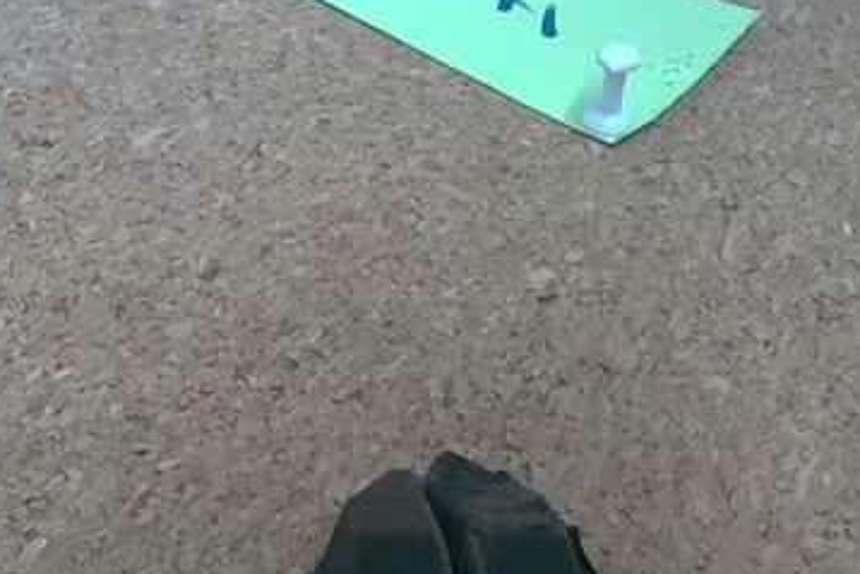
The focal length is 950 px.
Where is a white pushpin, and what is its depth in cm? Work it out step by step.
Pixel: (606, 118)
Edge pixels: (603, 136), (620, 44)
Apparent span = sqrt((620 - 603)**2 + (136 - 44)**2) = 94 px
True span ~ 1.4 cm
Depth = focal length * true span / apparent span = 950 * 1.4 / 94 = 14.1 cm
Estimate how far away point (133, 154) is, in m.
0.136
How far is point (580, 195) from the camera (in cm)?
13.7
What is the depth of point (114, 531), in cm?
10.1
